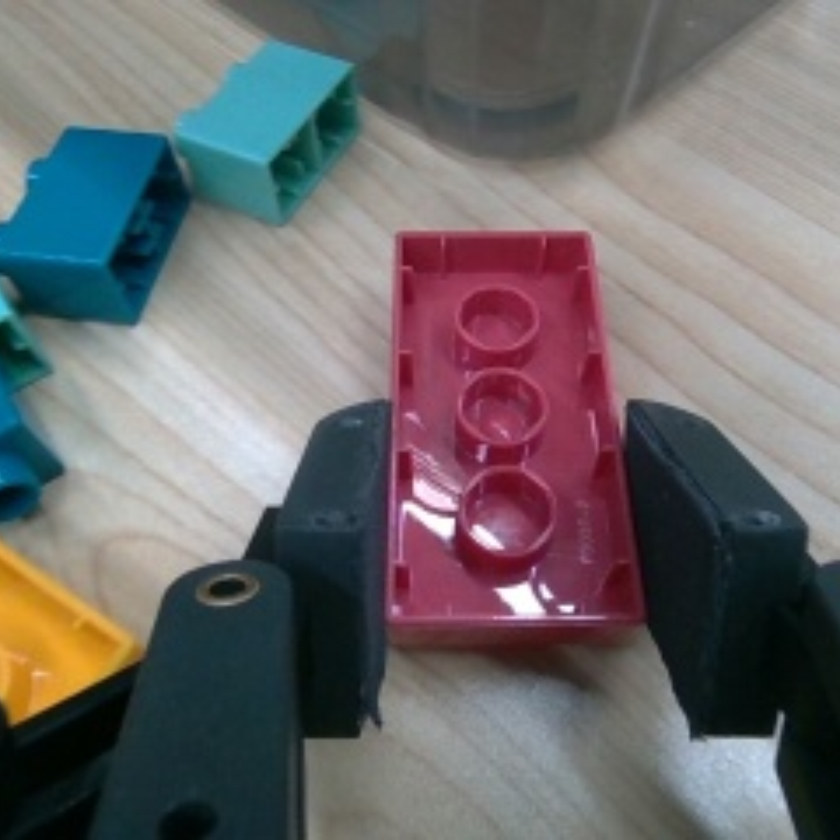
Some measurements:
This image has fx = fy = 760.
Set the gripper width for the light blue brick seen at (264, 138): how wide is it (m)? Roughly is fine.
0.02 meters

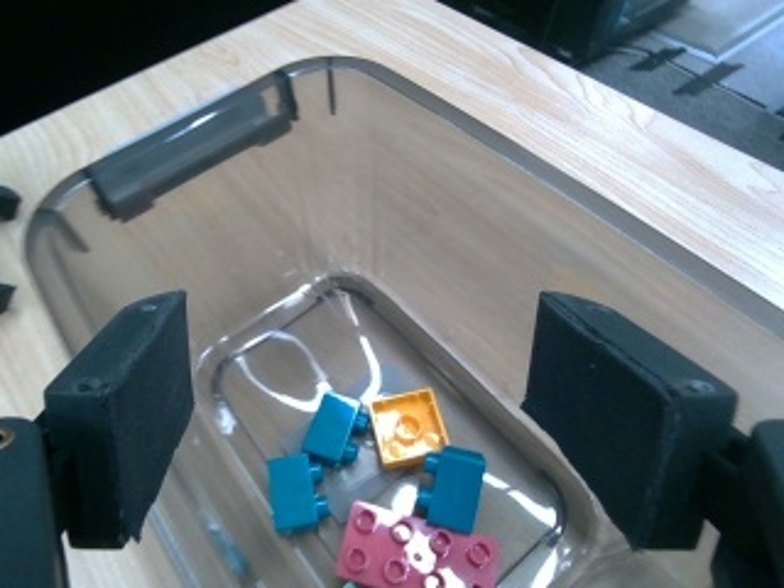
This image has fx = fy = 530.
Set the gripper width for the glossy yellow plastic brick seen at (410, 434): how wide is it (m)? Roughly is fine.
0.03 meters

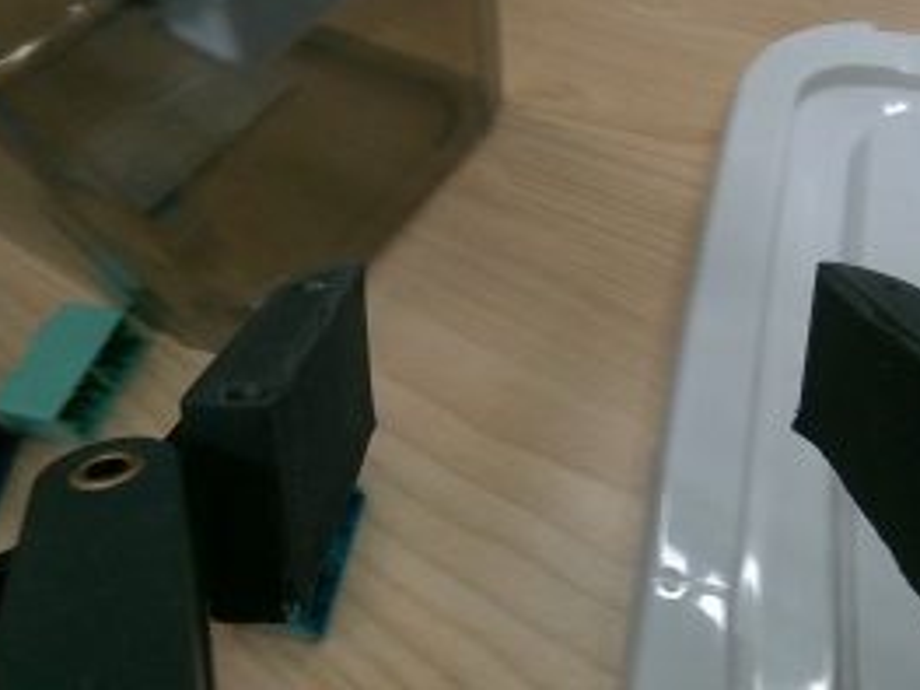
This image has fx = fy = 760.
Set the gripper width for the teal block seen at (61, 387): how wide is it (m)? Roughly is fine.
0.03 meters

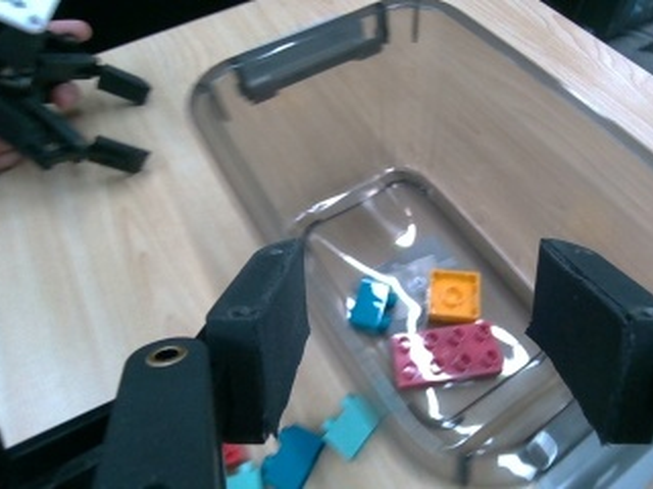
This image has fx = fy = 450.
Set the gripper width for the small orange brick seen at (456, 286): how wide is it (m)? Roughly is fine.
0.03 meters

